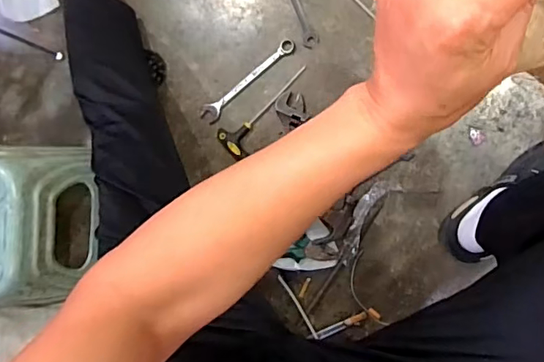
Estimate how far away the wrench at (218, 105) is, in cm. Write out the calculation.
Opposite edges: (204, 119), (292, 41)
Physical span across the line of sight ≈ 21.6 cm
Span in pixels = √((292 - 204)² + (119 - 41)²) = 118 px
Focal length ≈ 490 px
Depth = focal length · physical span / span in pixels = 490 · 21.6 / 118 = 89.7 cm
